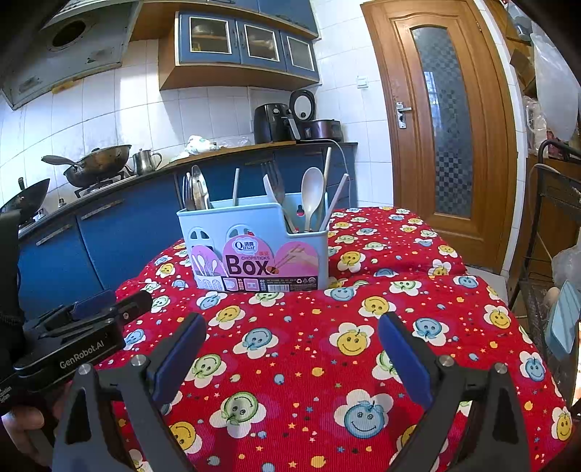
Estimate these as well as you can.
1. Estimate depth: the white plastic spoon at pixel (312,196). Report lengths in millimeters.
271
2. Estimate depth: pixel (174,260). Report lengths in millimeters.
395
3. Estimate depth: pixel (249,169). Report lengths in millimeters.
872
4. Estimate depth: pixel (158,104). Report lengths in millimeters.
882
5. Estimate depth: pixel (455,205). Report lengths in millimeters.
1097
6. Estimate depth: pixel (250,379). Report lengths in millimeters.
154
